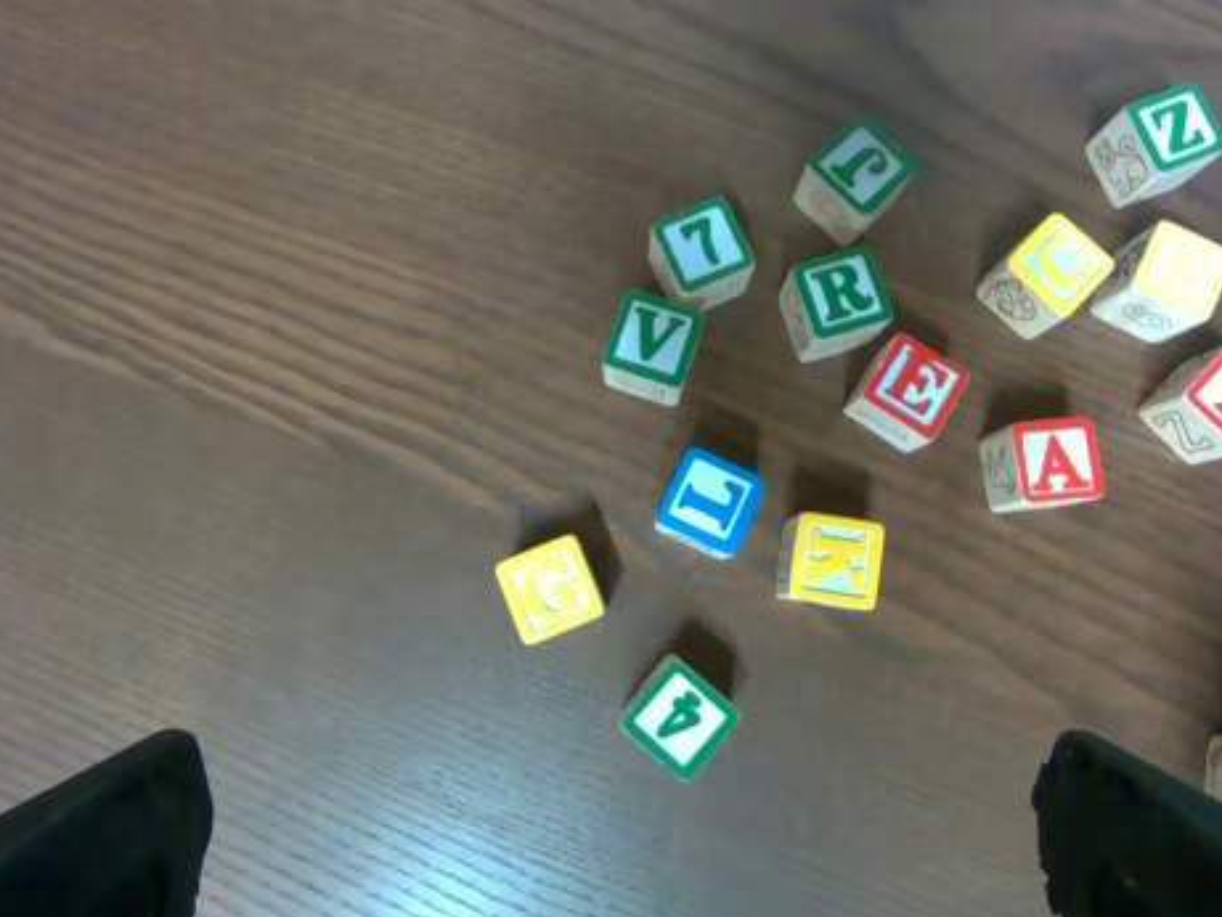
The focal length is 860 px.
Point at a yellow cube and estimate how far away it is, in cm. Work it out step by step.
Pixel: (547, 584)
Opposite edges: (534, 550), (566, 631)
Apparent size = √((566 - 534)² + (631 - 550)²) = 87 px
True size ≈ 3.0 cm
Depth = focal length · true size / apparent size = 860 · 3.0 / 87 = 29.7 cm
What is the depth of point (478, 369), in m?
0.339
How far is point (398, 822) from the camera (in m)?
0.315
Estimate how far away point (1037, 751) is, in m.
0.316
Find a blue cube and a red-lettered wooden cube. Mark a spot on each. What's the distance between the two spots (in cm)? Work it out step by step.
Blue cube: at (711, 502), depth ≈ 30.0 cm
Red-lettered wooden cube: at (907, 396), depth ≈ 30.4 cm
Offset across the image ≈ 7.9 cm
Depth offset = 30.4 - 30.0 = 0.4 cm
Straight-line distance = √(offset across the image² + depth offset²) = √(7.9² + 0.4²) = 7.9 cm
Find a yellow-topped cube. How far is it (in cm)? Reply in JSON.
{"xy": [1159, 292], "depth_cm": 30.9}
